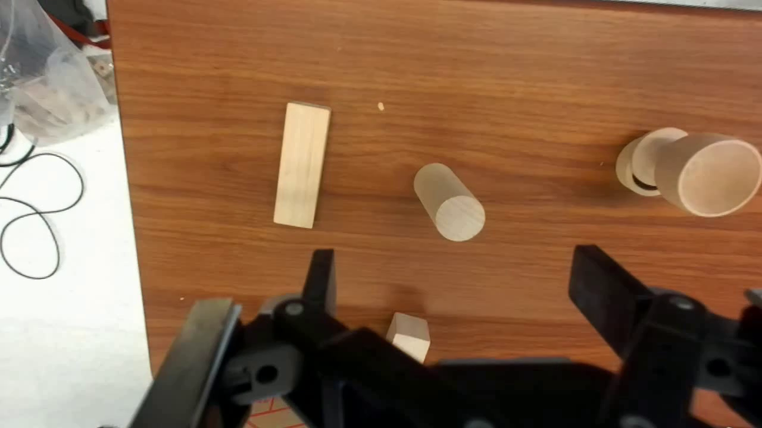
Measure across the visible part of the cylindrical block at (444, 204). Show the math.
True size ≈ 3.0 cm
Edges: (430, 217), (466, 186)
Size in pixels = √((466 - 430)² + (217 - 186)²) = 48 px
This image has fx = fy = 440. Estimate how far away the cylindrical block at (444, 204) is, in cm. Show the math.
Depth = focal length · true size / size in pixels = 440 · 3.0 / 48 = 27.5 cm
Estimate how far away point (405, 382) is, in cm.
8.2
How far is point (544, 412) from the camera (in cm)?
8.3
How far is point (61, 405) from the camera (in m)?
1.40
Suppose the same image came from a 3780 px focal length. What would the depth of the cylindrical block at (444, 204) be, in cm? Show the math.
Depth = focal length · true size / size in pixels = 3780 · 3.0 / 48 = 236.2 cm
